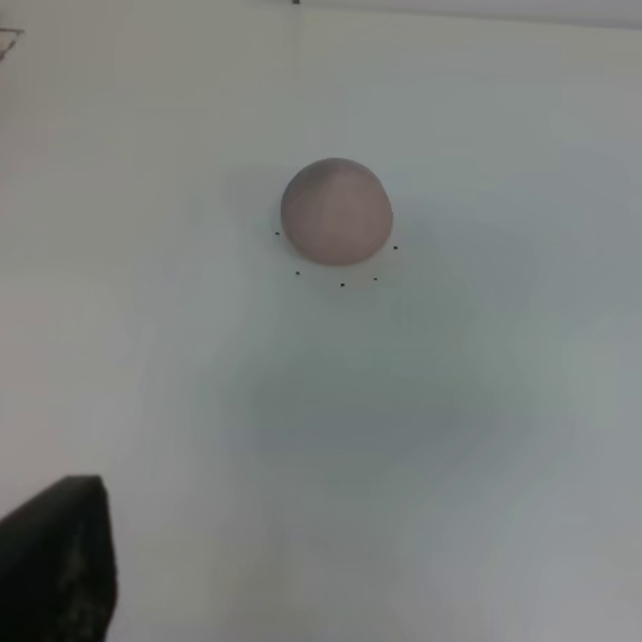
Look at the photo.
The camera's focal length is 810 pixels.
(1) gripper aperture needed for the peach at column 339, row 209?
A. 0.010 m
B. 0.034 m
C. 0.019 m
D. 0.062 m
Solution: D. 0.062 m
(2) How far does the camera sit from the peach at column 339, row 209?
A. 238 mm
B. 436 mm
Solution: B. 436 mm
